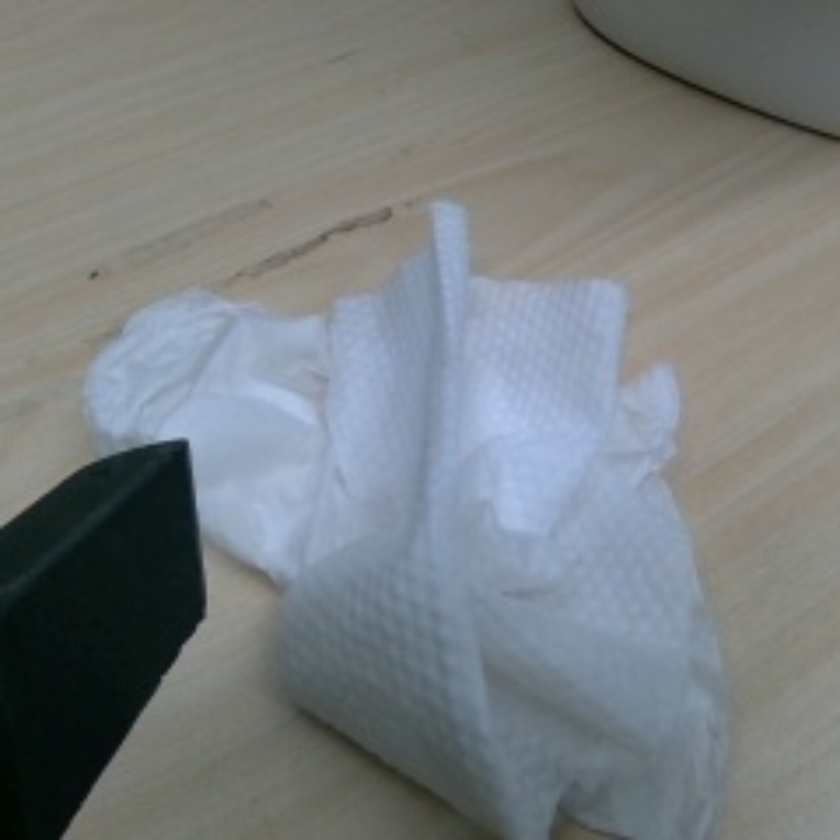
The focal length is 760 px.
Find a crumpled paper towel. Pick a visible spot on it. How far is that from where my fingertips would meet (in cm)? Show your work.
Where the fingertips would meet: at (547, 471), depth ≈ 11.4 cm
Crumpled paper towel: at (495, 561), depth ≈ 14.1 cm
Forward = object depth − fingertip depth = 14.1 − 11.4 = 2.7 cm
Right of the fingertips ≈ -0.7 cm
Down from the fingertips ≈ 1.9 cm
Total distance = √(forward² + right² + down²) = √(2.7² + (-0.7)² + 1.9²) = 3.4 cm
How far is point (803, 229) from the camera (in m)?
0.227
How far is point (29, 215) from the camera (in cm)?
23.0
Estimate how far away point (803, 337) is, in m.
0.205
